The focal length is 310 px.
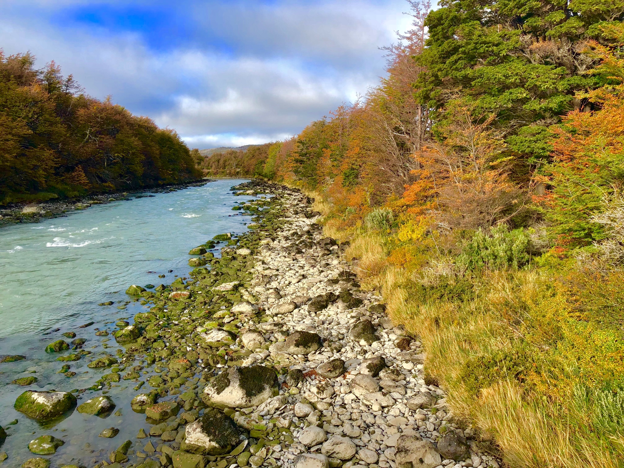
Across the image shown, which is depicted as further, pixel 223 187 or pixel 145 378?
pixel 223 187

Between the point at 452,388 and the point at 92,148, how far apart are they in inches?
1749

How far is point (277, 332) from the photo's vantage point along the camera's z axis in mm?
7234

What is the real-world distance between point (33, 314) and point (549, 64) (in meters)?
19.3

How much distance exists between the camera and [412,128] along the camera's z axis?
17.1 m

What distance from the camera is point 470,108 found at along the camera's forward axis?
12.0 metres

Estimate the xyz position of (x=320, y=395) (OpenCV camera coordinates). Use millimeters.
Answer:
(149, 2675, 5102)

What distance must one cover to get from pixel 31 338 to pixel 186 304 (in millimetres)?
3417

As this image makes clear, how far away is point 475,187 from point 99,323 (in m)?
11.6

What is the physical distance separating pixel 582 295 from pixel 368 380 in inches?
138

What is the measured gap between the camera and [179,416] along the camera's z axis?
484 cm

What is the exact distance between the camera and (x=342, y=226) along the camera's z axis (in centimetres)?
1783

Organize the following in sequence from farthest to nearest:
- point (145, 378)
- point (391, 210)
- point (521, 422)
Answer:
point (391, 210) → point (145, 378) → point (521, 422)

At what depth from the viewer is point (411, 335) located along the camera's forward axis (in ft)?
21.8

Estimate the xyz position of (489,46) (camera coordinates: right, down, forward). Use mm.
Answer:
(7314, -7728, 12680)

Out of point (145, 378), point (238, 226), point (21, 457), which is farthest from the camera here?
point (238, 226)

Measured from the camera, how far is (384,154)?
18.2m

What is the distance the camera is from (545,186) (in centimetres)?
1238

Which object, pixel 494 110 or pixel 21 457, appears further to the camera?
pixel 494 110

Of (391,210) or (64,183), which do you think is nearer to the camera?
(391,210)

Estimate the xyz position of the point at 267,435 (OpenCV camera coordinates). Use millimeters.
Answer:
(-633, 2876, 4391)

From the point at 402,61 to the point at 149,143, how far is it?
52.1 m

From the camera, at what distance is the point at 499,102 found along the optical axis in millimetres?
11742
